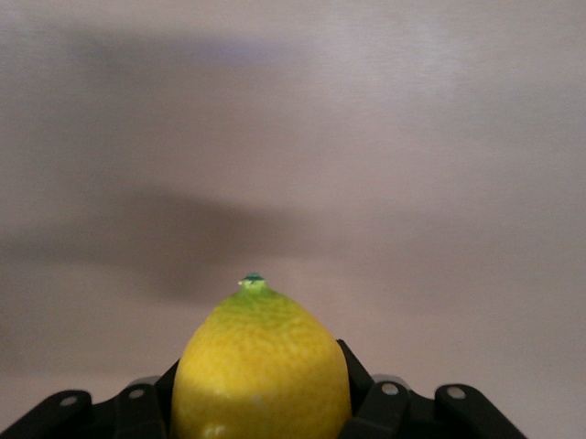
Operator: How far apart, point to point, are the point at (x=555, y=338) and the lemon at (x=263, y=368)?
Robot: The point at (x=555, y=338) and the lemon at (x=263, y=368) are 31.6 centimetres apart.
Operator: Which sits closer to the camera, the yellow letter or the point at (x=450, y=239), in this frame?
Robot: I can't answer that: there isn't a yellow letter in the photo.
